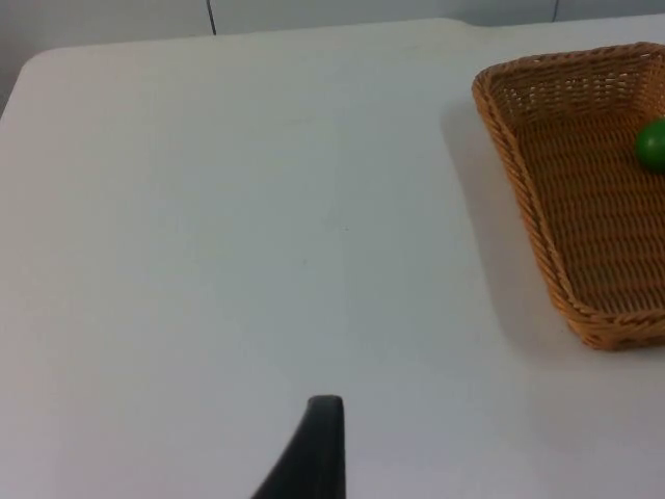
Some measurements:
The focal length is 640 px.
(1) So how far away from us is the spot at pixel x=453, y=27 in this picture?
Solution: Roughly 76.0 cm.
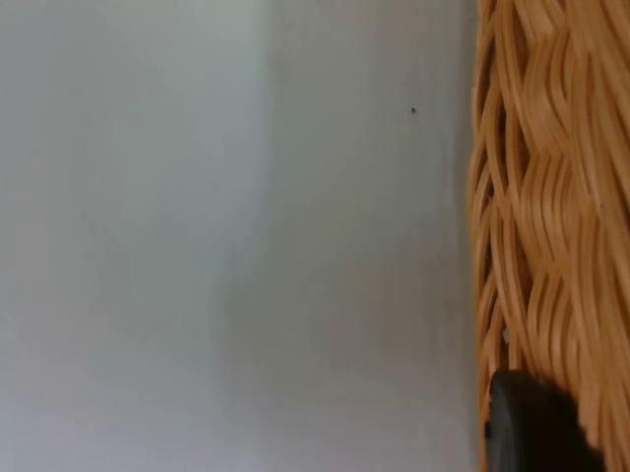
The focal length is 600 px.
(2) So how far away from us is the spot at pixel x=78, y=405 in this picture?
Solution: Roughly 15.0 cm.
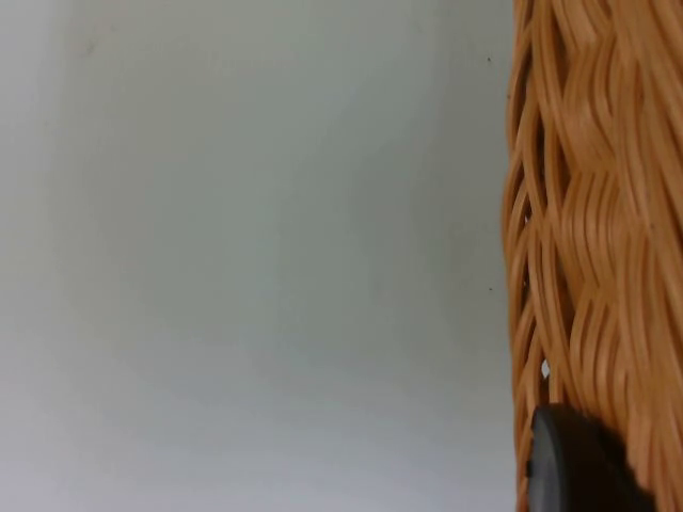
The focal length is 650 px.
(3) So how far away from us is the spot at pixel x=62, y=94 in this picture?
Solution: Roughly 26.1 cm.
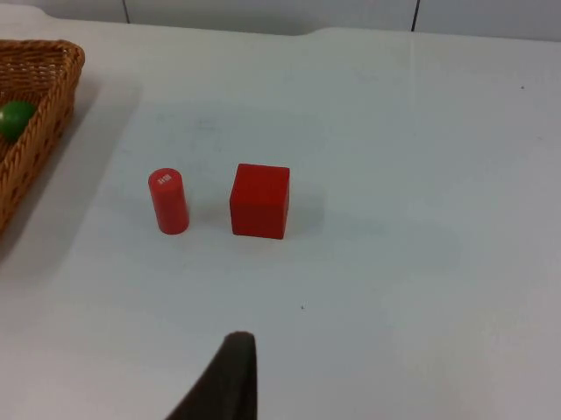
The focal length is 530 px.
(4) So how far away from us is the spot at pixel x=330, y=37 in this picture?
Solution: Roughly 72.4 cm.
